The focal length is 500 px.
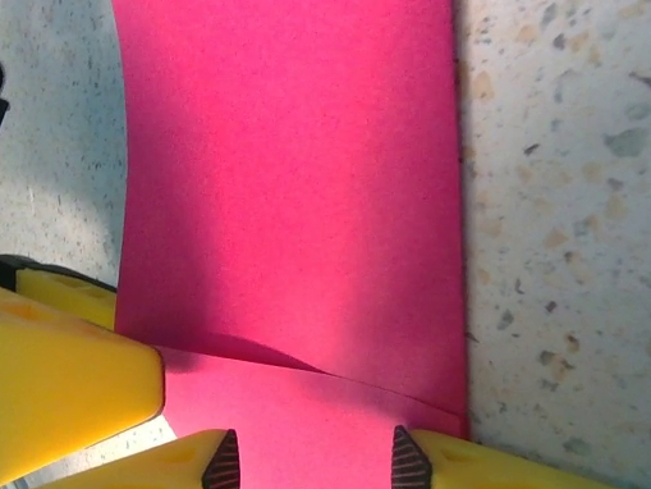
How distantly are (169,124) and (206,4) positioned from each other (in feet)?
0.102

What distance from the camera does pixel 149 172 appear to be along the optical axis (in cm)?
13.8

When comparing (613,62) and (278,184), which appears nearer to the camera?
(613,62)

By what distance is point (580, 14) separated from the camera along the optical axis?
0.066 m

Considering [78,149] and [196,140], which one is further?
[78,149]

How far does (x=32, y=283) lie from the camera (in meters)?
0.141

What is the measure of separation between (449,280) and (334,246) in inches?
0.96

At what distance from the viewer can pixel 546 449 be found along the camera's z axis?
0.251 feet

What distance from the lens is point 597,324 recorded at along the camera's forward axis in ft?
0.226

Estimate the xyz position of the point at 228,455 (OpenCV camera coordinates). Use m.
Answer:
(-0.017, 0.037, 0.086)

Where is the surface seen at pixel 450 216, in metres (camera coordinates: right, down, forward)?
(0.020, -0.004, 0.083)

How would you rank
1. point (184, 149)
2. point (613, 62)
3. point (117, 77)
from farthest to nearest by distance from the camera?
point (117, 77) → point (184, 149) → point (613, 62)

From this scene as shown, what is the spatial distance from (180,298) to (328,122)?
0.209 feet

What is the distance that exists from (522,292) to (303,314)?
0.151 feet

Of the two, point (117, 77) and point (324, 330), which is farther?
point (117, 77)

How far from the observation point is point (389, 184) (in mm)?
89

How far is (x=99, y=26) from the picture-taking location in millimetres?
180

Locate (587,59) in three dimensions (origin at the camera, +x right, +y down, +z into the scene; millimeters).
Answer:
(34, -24, 66)

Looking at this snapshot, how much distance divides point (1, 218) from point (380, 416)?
0.378 metres

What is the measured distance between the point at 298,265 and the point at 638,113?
0.212 ft

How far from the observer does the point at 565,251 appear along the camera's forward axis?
7.1 cm

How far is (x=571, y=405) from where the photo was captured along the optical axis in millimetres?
73

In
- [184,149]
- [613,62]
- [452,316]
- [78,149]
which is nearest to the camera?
[613,62]
